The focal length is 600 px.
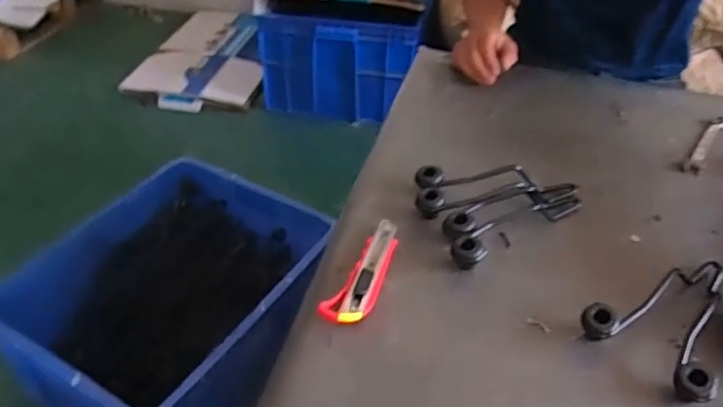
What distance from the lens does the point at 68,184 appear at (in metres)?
2.040

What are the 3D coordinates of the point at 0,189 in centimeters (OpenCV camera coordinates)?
(-117.1, -4.4, 195.4)

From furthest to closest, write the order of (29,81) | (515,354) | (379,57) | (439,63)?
1. (29,81)
2. (379,57)
3. (439,63)
4. (515,354)

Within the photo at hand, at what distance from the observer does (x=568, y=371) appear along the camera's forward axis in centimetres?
54.6

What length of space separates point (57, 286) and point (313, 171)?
1.066m

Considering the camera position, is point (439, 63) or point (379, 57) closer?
point (439, 63)

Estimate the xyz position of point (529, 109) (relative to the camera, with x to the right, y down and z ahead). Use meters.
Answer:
(0.254, -0.142, 0.905)

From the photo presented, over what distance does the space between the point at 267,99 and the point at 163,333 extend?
1067 mm

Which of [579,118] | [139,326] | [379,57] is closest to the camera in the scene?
[579,118]

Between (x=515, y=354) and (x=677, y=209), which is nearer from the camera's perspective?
(x=515, y=354)

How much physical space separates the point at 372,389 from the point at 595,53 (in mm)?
822

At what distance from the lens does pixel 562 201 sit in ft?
2.392

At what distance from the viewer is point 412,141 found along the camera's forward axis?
0.819m

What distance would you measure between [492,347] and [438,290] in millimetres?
81

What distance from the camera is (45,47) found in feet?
8.060

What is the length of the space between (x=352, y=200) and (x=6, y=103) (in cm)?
193.4

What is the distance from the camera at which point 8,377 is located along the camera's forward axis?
1.259 metres

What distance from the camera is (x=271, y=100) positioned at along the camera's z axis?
216.6cm

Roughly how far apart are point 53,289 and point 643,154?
110.3 centimetres

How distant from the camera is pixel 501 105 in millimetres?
910

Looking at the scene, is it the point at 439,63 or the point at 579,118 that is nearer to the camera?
the point at 579,118

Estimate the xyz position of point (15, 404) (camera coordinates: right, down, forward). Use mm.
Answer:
(-726, 423, 1262)

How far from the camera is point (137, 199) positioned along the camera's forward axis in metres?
1.409
